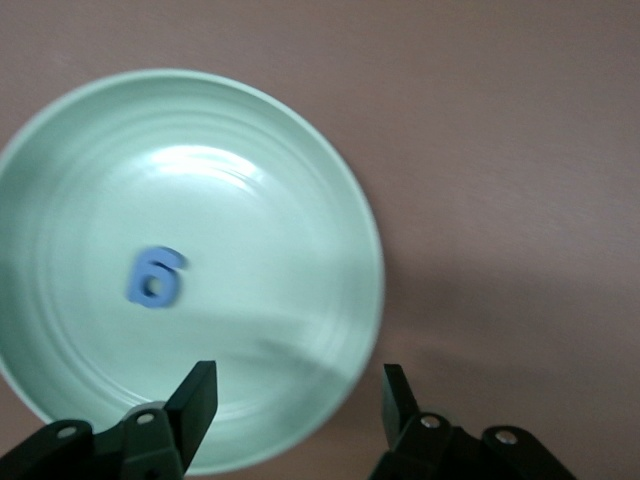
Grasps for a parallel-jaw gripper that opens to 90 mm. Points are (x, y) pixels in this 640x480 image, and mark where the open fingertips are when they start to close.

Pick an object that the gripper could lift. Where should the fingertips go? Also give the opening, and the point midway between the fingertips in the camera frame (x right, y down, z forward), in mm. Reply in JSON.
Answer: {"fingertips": [[115, 265], [199, 287]], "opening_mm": 46, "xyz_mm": [-89, 17, 208]}

